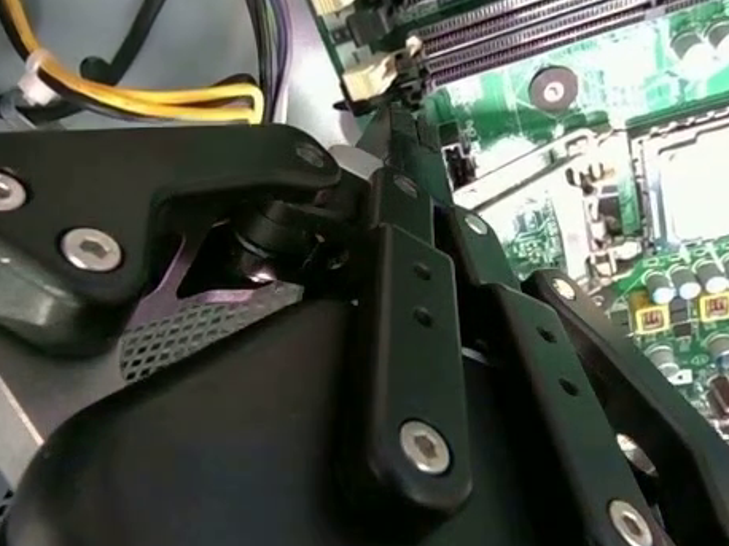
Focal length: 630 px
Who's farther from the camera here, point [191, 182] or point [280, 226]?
Point [280, 226]
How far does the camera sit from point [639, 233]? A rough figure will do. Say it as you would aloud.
Seven inches
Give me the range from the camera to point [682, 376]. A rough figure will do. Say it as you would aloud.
Nine inches
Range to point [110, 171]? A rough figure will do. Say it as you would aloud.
Three inches
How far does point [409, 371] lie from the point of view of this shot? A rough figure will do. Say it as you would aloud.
Three inches
